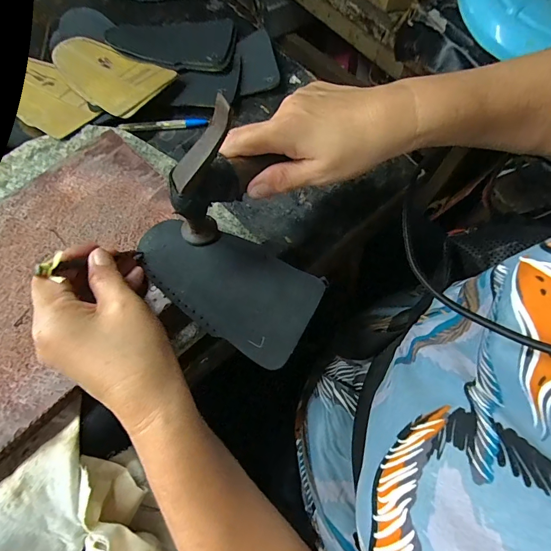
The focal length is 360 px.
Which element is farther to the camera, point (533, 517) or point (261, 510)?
point (261, 510)

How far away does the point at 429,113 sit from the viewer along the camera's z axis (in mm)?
241

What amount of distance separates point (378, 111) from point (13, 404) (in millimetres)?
321

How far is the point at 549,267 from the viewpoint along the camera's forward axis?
0.685 ft

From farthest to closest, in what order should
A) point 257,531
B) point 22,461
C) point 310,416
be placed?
point 310,416 → point 22,461 → point 257,531

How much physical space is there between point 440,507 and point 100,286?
224 millimetres

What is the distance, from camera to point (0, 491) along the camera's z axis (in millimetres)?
251

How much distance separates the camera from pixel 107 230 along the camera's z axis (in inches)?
12.20

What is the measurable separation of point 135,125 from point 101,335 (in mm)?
274

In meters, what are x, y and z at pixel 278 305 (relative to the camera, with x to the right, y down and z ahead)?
(0.003, 0.024, 0.290)

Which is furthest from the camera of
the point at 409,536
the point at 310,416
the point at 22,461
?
the point at 310,416

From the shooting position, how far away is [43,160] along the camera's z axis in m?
0.36

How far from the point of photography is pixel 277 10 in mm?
1089

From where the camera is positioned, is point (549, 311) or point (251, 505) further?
point (251, 505)

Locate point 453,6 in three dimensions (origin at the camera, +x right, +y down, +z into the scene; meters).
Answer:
(0.284, -0.429, 0.582)

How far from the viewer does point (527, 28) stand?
51.1cm

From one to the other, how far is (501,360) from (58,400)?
0.955ft

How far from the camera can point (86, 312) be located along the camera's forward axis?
0.22 metres

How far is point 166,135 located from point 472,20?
1.684 ft

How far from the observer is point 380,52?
2.910 ft

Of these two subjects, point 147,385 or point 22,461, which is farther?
point 22,461

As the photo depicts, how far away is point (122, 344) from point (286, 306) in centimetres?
12.6

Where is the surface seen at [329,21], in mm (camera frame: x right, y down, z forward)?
(140, -661, 951)
